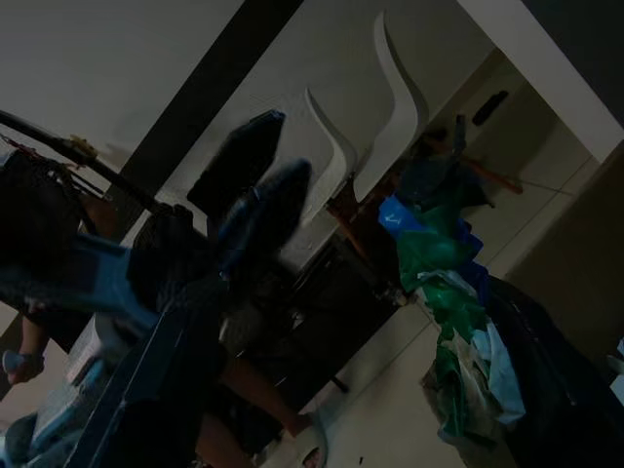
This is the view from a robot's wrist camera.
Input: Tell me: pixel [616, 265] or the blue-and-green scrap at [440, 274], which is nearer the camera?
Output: The blue-and-green scrap at [440, 274]
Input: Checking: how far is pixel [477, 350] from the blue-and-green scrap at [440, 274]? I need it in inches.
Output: 0.7 in
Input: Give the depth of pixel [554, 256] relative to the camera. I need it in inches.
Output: 13.1 in
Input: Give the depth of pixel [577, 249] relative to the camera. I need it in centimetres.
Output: 33.5 cm
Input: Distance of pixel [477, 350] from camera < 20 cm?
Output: Yep
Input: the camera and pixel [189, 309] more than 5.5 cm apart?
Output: Yep
